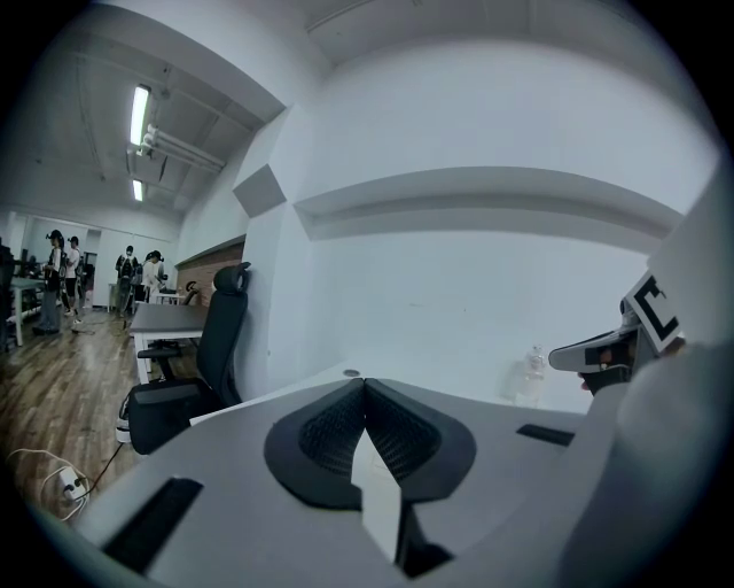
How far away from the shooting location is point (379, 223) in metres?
0.680

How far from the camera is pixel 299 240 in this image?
78.9 cm

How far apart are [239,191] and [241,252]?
27.31 inches

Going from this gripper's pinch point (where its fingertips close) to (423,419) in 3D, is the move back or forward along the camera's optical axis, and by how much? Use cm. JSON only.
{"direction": "back", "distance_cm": 4.9}

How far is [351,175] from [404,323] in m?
0.591

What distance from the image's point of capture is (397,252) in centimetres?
63.9

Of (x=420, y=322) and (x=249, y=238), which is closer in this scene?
(x=420, y=322)

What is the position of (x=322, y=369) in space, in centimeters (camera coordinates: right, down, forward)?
(-19.7, 35.7, 77.0)

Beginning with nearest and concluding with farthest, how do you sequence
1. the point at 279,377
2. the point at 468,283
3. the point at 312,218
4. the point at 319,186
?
the point at 468,283, the point at 319,186, the point at 279,377, the point at 312,218

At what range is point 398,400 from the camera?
0.255ft

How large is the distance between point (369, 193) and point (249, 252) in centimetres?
70.4

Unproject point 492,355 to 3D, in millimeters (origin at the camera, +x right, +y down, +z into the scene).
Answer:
(415, 199, 469)

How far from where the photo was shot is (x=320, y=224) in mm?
829

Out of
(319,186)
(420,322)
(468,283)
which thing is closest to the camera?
(468,283)

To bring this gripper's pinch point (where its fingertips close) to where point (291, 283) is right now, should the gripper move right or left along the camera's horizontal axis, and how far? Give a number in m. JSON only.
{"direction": "left", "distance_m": 0.346}

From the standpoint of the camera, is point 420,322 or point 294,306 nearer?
point 420,322

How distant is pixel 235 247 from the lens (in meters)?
1.370

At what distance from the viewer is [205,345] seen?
2.282 ft

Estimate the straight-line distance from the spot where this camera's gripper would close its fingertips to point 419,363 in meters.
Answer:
0.542

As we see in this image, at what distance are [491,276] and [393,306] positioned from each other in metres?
0.351

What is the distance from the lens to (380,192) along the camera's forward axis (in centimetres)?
60.7

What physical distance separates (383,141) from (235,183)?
839mm

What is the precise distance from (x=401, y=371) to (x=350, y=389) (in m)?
0.584

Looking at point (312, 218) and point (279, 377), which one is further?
point (312, 218)

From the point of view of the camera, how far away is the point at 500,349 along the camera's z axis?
1.503 ft

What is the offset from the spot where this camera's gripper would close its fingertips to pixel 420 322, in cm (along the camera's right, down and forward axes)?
(18.8, 4.5, 47.7)

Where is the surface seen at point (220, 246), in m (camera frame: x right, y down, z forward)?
(-1.379, -0.459, 1.352)
